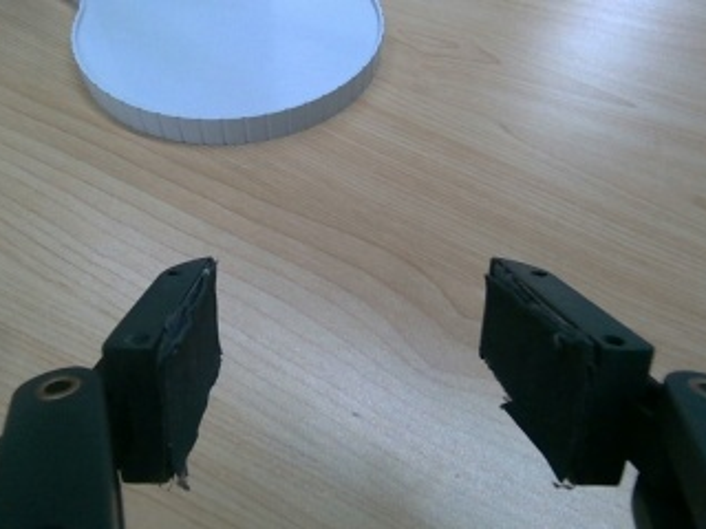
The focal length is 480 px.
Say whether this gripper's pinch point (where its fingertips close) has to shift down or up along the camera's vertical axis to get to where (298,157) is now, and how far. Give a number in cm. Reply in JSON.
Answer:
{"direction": "up", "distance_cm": 5.7}

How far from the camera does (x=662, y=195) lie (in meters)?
0.230

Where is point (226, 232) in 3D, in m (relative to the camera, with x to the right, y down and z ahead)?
(-0.054, -0.013, 0.199)

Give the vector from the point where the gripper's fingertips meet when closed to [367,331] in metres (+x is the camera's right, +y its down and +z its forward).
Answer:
(0.006, 0.019, 0.068)

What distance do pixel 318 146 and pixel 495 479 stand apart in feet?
0.515

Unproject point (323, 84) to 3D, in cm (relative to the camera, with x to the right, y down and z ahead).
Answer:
(-1.5, -8.7, 23.2)

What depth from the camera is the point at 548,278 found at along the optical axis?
9.3cm

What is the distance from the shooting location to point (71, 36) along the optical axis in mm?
262

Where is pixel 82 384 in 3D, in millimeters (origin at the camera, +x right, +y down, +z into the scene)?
(-37, 16, 62)

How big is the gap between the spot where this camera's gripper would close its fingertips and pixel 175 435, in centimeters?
5.4

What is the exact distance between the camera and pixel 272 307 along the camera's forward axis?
0.599 feet

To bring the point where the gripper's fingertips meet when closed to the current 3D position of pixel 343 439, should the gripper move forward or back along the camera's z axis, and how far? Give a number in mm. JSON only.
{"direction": "forward", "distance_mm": 47}

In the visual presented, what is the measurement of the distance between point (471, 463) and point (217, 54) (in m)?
0.220

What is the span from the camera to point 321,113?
0.234 meters

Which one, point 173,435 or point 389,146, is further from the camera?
point 389,146

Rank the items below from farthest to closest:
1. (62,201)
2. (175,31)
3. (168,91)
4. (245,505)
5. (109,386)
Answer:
(175,31) → (168,91) → (62,201) → (245,505) → (109,386)

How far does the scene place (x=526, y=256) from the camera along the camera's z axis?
0.206m

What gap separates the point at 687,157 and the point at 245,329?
22.4cm

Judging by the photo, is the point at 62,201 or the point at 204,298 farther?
the point at 62,201

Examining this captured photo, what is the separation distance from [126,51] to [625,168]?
253mm

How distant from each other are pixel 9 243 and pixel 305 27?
18.2cm

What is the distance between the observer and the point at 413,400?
169 millimetres

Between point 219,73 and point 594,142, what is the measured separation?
7.39 inches

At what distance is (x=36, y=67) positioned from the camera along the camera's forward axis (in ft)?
0.806

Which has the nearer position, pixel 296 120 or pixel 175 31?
pixel 296 120

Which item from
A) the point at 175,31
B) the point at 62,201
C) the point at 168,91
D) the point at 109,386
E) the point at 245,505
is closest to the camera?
the point at 109,386

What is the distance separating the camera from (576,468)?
0.075m
